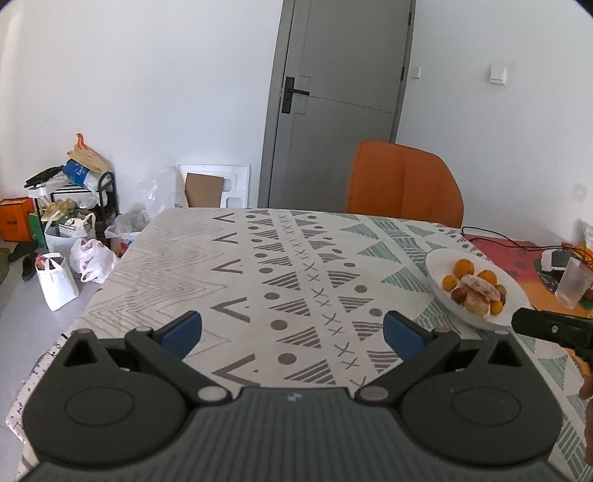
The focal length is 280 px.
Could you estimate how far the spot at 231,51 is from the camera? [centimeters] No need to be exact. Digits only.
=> 130
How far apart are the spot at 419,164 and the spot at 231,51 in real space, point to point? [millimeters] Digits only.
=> 1261
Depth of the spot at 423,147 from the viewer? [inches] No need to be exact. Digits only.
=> 56
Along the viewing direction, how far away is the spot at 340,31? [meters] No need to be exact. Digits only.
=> 1.31
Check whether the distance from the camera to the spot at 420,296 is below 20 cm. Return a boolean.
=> false
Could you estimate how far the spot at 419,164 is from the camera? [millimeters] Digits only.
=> 876
